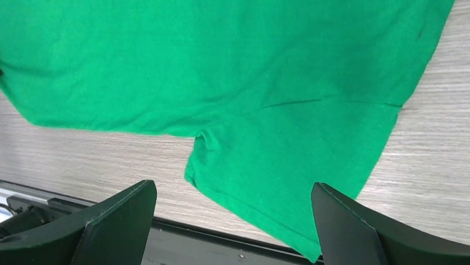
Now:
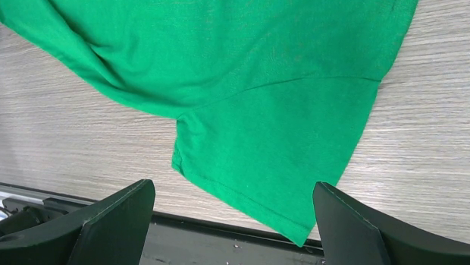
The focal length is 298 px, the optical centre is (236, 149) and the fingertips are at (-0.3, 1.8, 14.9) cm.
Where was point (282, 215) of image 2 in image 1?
[296, 230]
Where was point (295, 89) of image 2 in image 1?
[313, 110]
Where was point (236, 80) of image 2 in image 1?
[252, 98]
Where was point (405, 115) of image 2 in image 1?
[418, 140]
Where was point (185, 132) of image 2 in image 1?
[200, 148]
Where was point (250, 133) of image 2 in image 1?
[266, 150]
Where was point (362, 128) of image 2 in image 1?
[380, 151]
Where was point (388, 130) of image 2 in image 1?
[399, 155]
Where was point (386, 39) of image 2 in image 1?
[410, 65]
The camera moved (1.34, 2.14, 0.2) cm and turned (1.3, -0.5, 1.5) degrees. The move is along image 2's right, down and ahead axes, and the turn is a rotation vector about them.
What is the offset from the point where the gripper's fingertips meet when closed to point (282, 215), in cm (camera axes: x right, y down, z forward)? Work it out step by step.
Same point in image 1: (296, 230)
Lens distortion: small
With the camera's turn undone = (296, 230) rotated by (-1.3, 0.5, -1.5) degrees = (301, 236)
Disparity in y = 236 - 215 = 21 px
Pixels from centre = 236 - 149 = 87 px
Depth = (focal length * move down - pixels from centre * move ahead) / disparity = (298 * 2.14 - 87 * 0.2) / 21 = (637.72 - 17.4) / 21 = 620.32 / 21 = 29.5 cm
Right of the camera = (x - centre x) * depth / focal length = (282 - 236) * 29.5 / 298 = 4.6 cm
Down from the camera = (y - centre y) * depth / focal length = (215 - 149) * 29.5 / 298 = 6.5 cm
Offset = (right, down, depth) - fingertips = (4.6, 6.5, 29.5) - (-0.3, 1.8, 14.9) = (4.9, 4.7, 14.6) cm
Between the fingers? no
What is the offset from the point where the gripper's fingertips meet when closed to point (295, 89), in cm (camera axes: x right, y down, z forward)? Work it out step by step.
Same point in image 1: (313, 110)
Lens distortion: small
With the camera's turn undone = (313, 110) rotated by (-1.3, 0.5, -1.5) degrees = (315, 115)
Disparity in y = 115 - 89 = 26 px
Pixels from centre = 115 - 149 = -34 px
Depth = (focal length * move down - pixels from centre * move ahead) / disparity = (298 * 2.14 - (-34) * 0.2) / 26 = (637.72 - (-6.8)) / 26 = 644.52 / 26 = 24.8 cm
Right of the camera = (x - centre x) * depth / focal length = (295 - 236) * 24.8 / 298 = 4.9 cm
Down from the camera = (y - centre y) * depth / focal length = (89 - 149) * 24.8 / 298 = -5.0 cm
Offset = (right, down, depth) - fingertips = (4.9, -5.0, 24.8) - (-0.3, 1.8, 14.9) = (5.2, -6.8, 9.9) cm
Between the fingers? no
